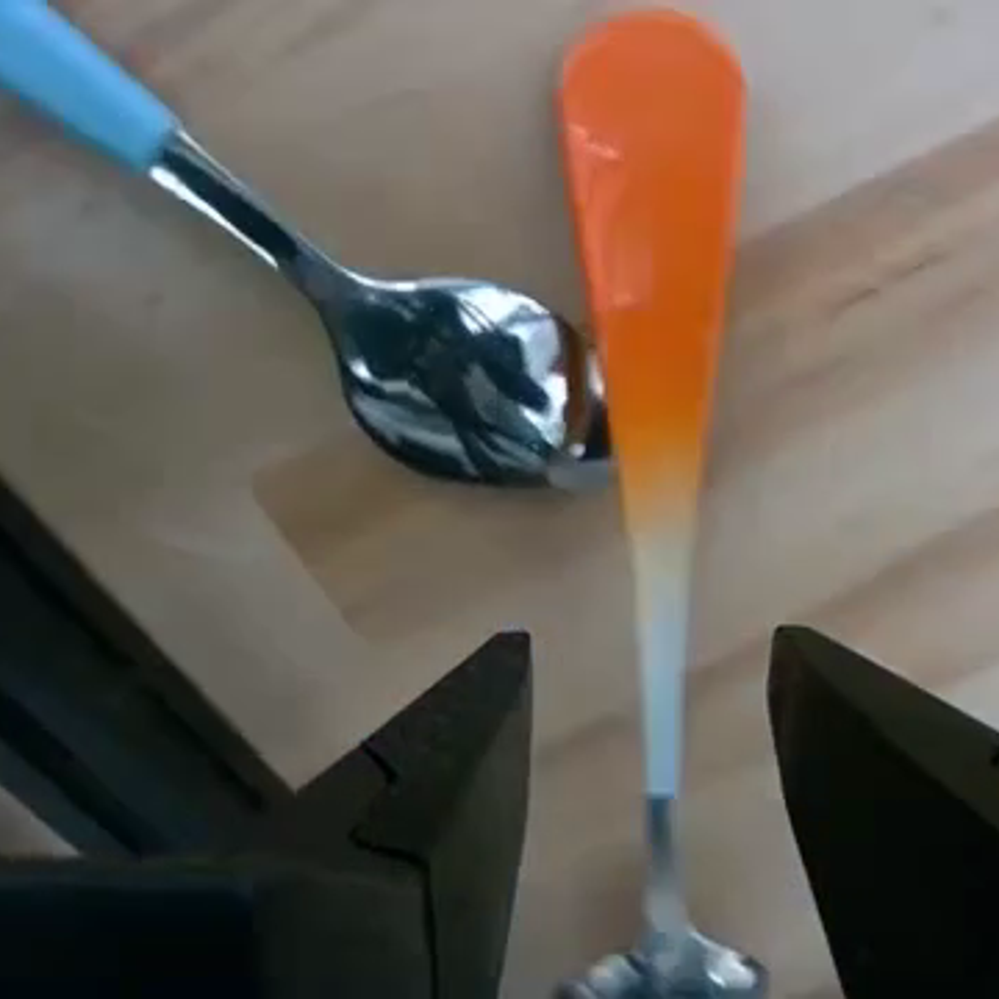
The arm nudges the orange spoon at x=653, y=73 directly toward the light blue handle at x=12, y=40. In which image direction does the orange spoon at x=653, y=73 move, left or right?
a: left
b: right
a
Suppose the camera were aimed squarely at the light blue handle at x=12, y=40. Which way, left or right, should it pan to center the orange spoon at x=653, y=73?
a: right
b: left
a
